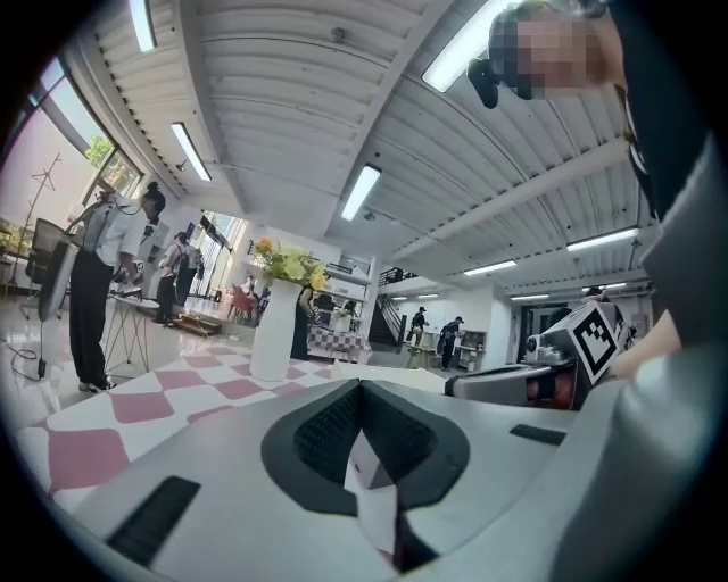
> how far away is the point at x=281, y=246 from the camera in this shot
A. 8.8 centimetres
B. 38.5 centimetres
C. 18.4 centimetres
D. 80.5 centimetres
B
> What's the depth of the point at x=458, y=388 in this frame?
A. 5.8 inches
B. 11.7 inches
A
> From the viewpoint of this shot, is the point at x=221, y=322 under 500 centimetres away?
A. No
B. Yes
B
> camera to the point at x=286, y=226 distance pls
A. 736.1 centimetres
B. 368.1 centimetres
B
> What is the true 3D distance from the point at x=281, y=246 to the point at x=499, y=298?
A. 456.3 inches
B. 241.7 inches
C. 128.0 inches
B
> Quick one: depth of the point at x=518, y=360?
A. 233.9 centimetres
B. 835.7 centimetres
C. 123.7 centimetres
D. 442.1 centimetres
D
